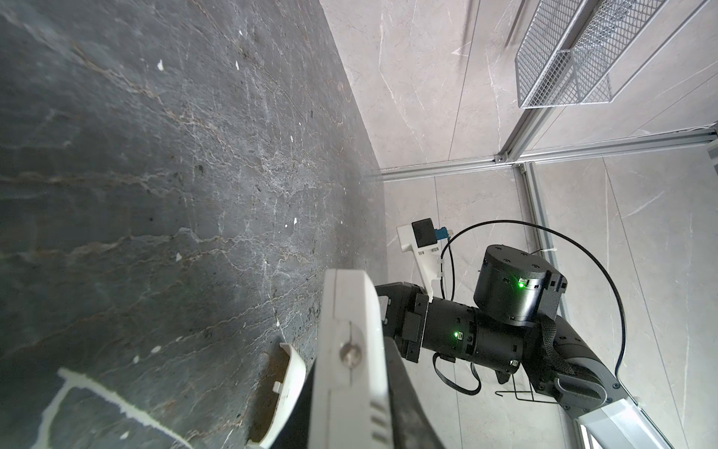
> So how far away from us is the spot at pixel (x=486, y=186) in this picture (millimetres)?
Around 851 mm.
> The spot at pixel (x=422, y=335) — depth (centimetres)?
About 26.7 cm.
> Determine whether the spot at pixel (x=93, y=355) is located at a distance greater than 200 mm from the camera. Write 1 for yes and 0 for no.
0
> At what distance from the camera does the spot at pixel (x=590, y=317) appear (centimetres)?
It's about 69.8 cm away.
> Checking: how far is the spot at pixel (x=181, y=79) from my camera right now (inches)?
Approximately 4.7 in.
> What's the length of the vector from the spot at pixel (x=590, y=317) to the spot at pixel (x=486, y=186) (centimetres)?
About 44.3 cm.
